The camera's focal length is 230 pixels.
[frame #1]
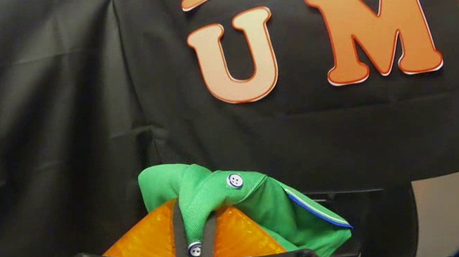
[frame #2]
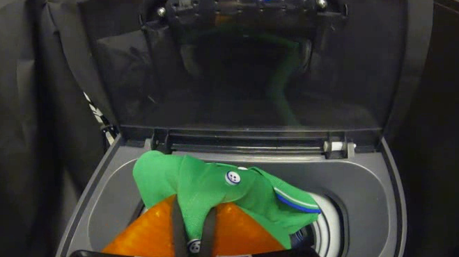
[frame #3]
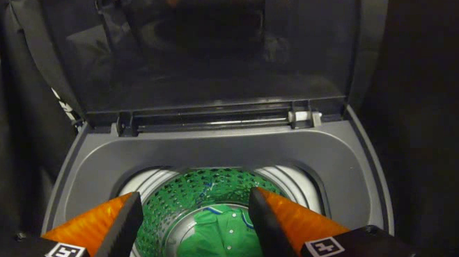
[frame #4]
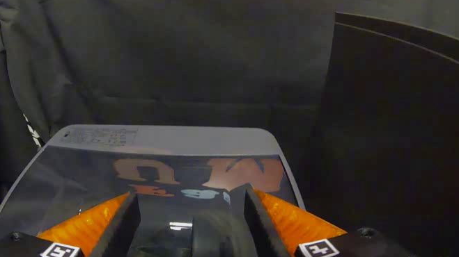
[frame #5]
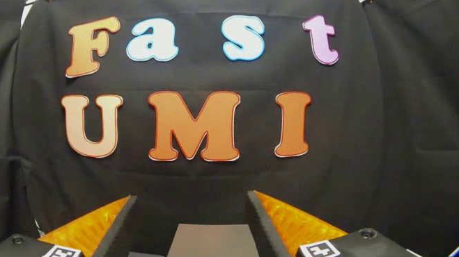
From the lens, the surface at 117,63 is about 35.8 in away.
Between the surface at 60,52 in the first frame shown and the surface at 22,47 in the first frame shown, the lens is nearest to the surface at 22,47 in the first frame shown.
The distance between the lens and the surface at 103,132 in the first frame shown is 31.3 in.
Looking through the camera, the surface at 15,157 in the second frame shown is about 19.0 in away.
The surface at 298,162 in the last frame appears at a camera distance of 37.1 in.
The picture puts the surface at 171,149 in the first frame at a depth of 36.4 in.
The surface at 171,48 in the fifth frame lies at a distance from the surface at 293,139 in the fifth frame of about 27.5 in.
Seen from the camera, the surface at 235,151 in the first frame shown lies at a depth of 33.8 in.
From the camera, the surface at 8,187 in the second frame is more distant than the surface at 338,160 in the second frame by 8.6 in.
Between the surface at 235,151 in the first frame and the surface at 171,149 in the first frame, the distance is 10.7 in.
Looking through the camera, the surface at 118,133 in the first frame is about 32.6 in away.
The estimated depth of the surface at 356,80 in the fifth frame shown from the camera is 39.3 in.
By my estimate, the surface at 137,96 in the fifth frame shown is 35.3 in from the camera.
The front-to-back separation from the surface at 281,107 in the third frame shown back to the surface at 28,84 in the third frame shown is 10.2 in.
